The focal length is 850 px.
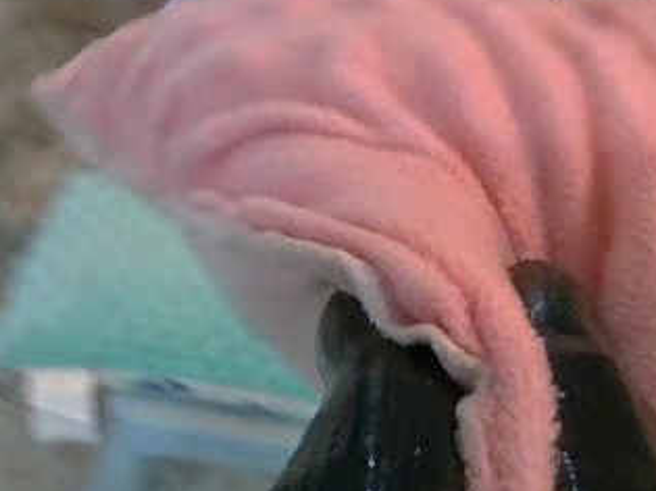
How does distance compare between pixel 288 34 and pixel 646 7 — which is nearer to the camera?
pixel 288 34

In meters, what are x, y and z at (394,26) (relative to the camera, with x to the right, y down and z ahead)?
(0.010, -0.033, 0.127)

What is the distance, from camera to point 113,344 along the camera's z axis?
2.260 ft

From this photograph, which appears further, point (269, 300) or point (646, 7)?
point (646, 7)

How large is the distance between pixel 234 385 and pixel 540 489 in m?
0.67

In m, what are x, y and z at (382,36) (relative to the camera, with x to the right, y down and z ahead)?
(0.008, -0.031, 0.125)

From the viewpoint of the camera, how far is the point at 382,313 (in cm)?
7.5

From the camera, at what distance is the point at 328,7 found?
5.37 inches

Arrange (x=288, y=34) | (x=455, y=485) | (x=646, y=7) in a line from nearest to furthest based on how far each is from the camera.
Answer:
1. (x=455, y=485)
2. (x=288, y=34)
3. (x=646, y=7)

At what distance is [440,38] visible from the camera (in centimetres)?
12.4

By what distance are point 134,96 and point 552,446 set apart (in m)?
0.10

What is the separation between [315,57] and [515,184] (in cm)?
3.5

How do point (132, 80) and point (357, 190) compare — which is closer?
point (357, 190)

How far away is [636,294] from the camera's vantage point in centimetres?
9.8

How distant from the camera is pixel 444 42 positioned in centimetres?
12.3

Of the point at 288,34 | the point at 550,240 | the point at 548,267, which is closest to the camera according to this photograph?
the point at 548,267

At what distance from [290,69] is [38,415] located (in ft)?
2.12

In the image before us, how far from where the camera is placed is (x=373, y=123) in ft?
0.36

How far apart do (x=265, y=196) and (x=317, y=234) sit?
18 millimetres

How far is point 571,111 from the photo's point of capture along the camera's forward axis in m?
0.12

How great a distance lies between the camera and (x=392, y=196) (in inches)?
3.65

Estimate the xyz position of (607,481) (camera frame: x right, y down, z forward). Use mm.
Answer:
(20, 17, 59)
